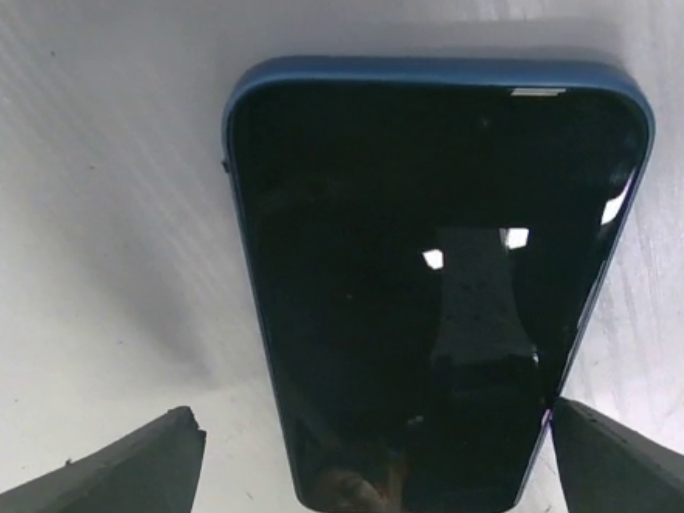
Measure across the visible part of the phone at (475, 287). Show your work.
Actual span ≈ 7.1 cm
Endpoints: (252, 284), (598, 289)
Apparent span = √((598 - 252)² + (289 - 284)²) = 346 px
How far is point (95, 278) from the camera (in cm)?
13.3
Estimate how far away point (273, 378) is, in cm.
14.9
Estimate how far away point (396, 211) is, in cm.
11.1
